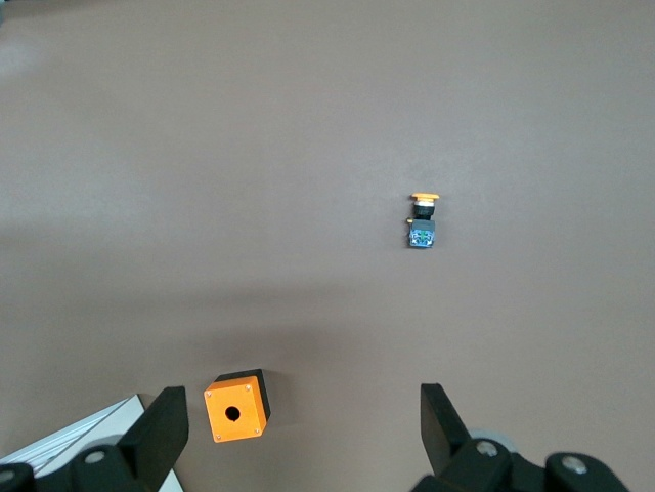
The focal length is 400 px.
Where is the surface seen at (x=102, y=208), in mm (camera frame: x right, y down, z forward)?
(-359, -62, 622)

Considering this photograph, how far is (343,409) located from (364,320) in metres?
0.14

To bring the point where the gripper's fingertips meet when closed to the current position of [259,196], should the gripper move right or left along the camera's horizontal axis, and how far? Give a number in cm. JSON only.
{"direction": "left", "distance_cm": 9.6}

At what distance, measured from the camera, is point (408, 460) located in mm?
612

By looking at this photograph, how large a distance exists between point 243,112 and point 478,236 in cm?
39.7

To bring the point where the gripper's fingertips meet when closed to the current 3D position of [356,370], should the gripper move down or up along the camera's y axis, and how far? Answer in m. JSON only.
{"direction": "down", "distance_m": 0.129}

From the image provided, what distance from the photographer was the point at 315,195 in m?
0.60

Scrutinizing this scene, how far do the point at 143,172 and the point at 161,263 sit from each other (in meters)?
0.14

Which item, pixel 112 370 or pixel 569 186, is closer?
pixel 569 186

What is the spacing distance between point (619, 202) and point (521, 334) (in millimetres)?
235

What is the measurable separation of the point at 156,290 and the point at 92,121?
0.28 meters

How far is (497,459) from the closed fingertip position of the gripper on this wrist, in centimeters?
8.4

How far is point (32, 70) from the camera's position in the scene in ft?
2.02

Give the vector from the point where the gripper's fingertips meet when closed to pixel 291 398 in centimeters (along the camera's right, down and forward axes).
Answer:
(-5.0, 17.6, 45.5)

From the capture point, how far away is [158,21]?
59.5 centimetres

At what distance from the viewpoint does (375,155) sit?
1.922 ft

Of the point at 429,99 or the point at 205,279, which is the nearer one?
the point at 429,99

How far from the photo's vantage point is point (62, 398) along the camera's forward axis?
2.120 ft

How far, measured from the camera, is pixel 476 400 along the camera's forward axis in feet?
1.96

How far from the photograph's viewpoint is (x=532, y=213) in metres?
0.57

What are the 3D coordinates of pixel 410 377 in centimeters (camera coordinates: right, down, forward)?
(12.3, 19.8, 60.3)

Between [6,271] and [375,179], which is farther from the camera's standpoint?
[6,271]

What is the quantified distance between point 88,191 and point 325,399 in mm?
497

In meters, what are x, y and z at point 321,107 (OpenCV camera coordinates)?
(-0.012, -0.208, 0.586)

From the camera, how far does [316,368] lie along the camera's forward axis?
613 mm
